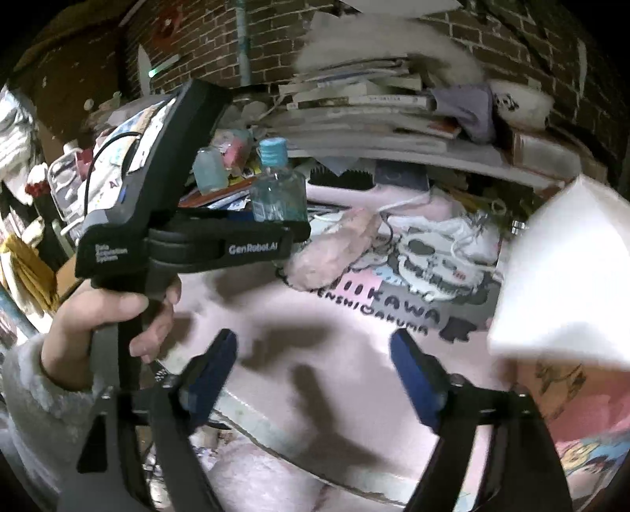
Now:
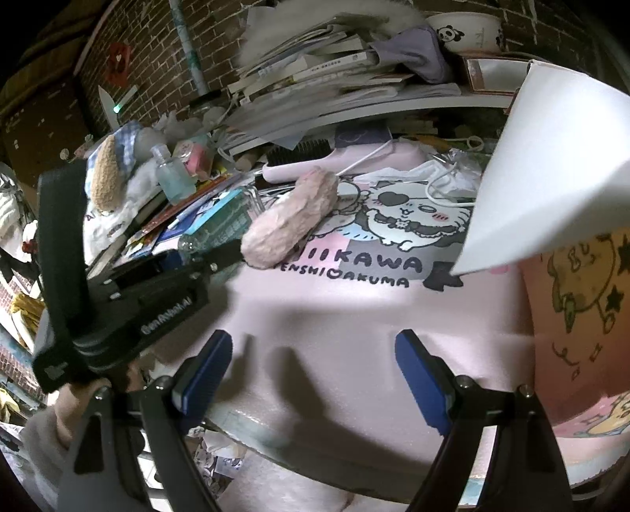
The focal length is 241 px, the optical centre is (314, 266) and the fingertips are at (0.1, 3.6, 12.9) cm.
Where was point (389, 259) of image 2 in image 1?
[414, 306]
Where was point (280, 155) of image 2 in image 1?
[325, 177]
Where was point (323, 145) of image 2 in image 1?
[366, 176]
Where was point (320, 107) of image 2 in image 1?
[371, 139]
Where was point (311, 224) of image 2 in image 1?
[352, 259]
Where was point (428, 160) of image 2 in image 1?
[456, 217]
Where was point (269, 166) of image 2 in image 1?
[310, 183]
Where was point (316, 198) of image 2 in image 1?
[361, 236]
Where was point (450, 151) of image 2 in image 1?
[477, 213]
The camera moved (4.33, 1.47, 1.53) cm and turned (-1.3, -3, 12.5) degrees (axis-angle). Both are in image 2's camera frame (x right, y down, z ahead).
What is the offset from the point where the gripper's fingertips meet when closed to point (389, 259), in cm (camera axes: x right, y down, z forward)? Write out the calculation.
Match in image 1: (414, 306)
Lens distortion: too large to triangulate
Depth ≈ 16.7 cm
Right of the camera ≈ 5.4 cm
Down from the camera ≈ -0.5 cm
From the fingertips = (right, down, depth) - fingertips = (5.4, -0.5, 16.7) - (0.1, 3.6, 12.9) = (5.3, -4.1, 3.8) cm
Between the fingers? no
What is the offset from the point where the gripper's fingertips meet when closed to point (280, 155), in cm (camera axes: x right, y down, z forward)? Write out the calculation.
Match in image 1: (325, 177)
Lens distortion: small
With the camera's turn undone = (325, 177) rotated by (1.3, 3, -12.5) degrees = (317, 169)
Shift in x = 317 - 280 = 37 px
Pixels from centre = 317 - 314 = 3 px
Depth = (focal length × move right - pixels from centre × move ahead) / shift = (241 × 4.33 - 3 × 1.53) / 37 = (1043.53 - 4.59) / 37 = 1038.94 / 37 = 28.1 cm
Right of the camera ≈ -4.3 cm
Down from the camera ≈ -14.0 cm
From the fingertips = (right, down, depth) - fingertips = (-4.3, -14.0, 28.1) - (0.1, 3.6, 12.9) = (-4.4, -17.6, 15.2) cm
Between the fingers? no
